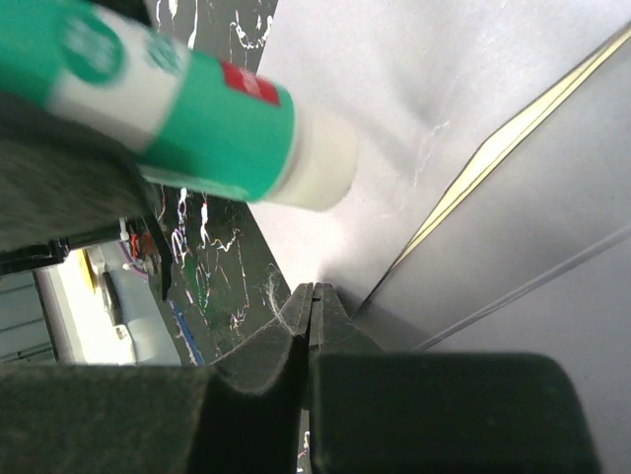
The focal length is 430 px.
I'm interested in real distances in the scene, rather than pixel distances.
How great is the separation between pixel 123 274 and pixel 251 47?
535 millimetres

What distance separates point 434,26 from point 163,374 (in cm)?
8.5

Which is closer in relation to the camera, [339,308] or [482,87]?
[482,87]

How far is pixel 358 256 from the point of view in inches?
5.13

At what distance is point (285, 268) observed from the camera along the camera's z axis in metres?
0.175

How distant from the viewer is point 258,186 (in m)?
0.061

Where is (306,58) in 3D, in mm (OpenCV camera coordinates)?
(-3, -53, 129)

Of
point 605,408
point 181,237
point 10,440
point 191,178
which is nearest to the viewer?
point 10,440

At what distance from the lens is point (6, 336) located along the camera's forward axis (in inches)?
82.70

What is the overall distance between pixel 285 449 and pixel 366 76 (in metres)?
0.087

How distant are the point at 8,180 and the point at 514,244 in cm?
8.2

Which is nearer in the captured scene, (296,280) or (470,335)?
(470,335)

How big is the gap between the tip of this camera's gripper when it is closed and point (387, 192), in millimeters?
52

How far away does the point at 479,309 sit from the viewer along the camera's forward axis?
0.097 m

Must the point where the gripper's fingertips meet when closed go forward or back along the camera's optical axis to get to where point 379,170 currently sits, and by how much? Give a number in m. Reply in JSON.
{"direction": "back", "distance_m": 0.037}

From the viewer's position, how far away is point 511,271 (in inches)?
3.42

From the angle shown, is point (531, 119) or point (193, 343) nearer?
point (531, 119)

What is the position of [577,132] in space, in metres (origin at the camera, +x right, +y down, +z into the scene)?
(0.044, -0.018, 0.070)

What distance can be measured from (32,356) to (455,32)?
249.6 centimetres

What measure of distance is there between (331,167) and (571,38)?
0.044 m

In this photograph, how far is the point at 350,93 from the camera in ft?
0.377

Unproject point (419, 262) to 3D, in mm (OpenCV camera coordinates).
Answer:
(27, 6, 109)

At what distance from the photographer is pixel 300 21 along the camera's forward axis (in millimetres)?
127

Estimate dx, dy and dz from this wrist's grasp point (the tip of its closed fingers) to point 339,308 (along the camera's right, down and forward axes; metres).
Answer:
(0.006, 0.000, -0.036)

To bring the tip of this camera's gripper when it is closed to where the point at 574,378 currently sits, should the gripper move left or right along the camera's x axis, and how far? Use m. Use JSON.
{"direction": "right", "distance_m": 0.051}

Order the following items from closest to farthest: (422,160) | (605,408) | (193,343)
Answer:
(605,408) → (422,160) → (193,343)

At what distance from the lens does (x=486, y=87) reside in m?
0.081
